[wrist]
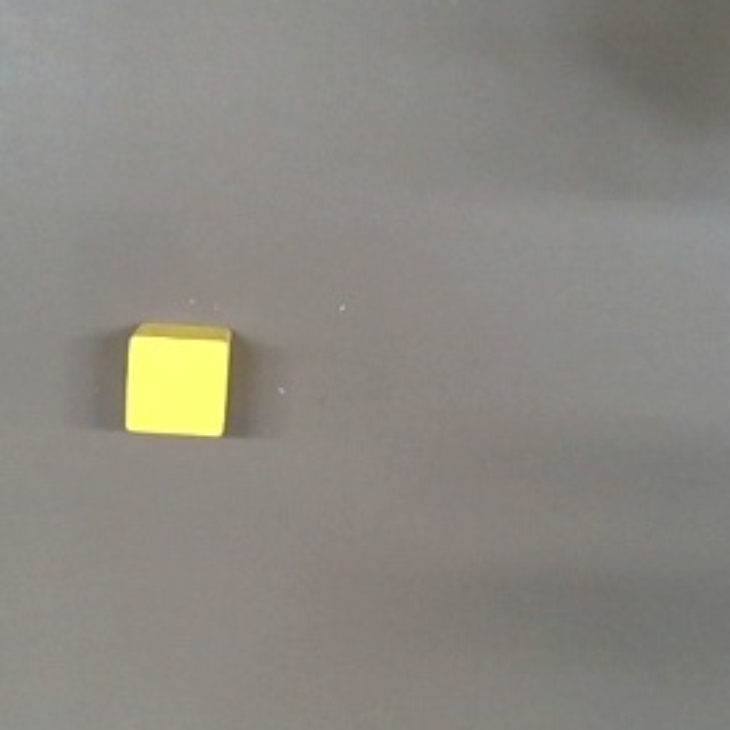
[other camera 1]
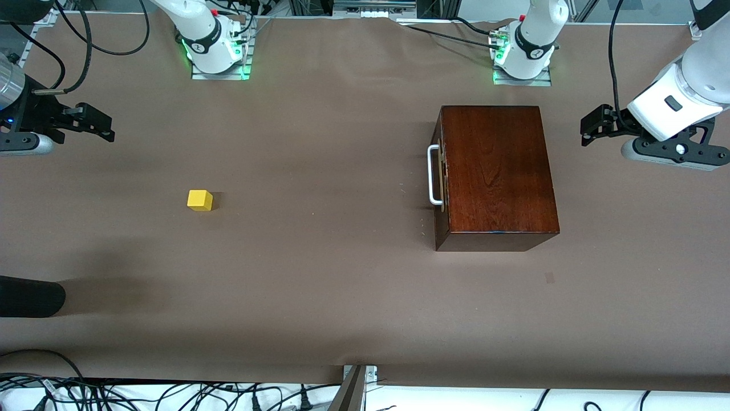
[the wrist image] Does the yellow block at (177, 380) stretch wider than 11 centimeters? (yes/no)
no

